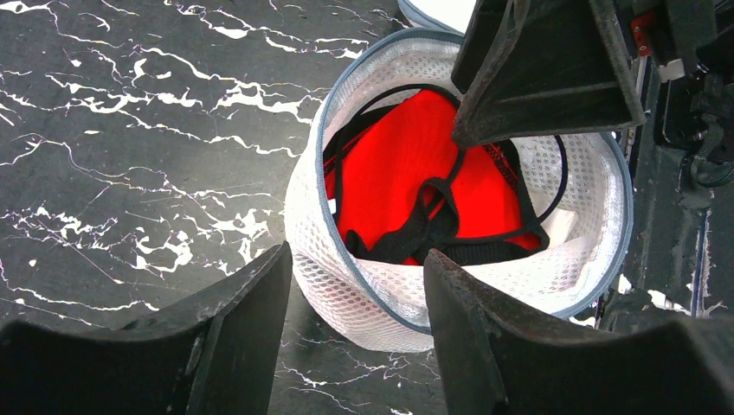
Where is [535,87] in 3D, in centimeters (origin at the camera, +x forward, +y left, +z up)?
(14.9, -7.0, 5.0)

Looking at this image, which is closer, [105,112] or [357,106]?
[357,106]

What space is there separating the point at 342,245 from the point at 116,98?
0.252 metres

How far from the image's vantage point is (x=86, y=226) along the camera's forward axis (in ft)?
0.877

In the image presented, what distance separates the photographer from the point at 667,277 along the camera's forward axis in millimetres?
298

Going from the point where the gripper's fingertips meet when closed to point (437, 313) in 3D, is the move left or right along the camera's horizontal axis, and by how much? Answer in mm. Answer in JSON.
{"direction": "right", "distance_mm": 27}

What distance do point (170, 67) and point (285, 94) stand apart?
93 millimetres

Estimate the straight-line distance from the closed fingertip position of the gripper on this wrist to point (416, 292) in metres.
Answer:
0.031

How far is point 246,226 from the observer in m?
0.276

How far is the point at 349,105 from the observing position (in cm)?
18.8

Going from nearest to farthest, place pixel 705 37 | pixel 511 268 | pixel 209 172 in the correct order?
1. pixel 705 37
2. pixel 511 268
3. pixel 209 172

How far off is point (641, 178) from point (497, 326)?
32.2cm

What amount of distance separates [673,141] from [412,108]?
0.258 m

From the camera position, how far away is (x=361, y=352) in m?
0.268

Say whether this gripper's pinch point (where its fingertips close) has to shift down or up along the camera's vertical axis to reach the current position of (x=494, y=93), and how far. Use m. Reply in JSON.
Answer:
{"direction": "up", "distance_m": 0.068}

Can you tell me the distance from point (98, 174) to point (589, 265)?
1.048 ft

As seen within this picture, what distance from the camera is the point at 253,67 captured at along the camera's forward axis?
299 mm

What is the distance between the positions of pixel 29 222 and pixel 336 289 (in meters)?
0.249

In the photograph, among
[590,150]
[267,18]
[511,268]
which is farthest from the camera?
[267,18]

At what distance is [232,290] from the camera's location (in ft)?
0.320

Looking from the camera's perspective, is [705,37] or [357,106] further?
[357,106]

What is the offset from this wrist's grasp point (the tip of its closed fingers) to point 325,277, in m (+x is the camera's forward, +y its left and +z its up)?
(0.015, 0.013, -0.011)

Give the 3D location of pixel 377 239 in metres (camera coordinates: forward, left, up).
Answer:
(0.212, -0.010, -0.016)

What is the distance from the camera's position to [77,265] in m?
0.262

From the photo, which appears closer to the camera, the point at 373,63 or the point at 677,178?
the point at 373,63

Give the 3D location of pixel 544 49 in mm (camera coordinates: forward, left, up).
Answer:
(136, -67, 59)

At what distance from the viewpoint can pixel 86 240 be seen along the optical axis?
0.265 metres
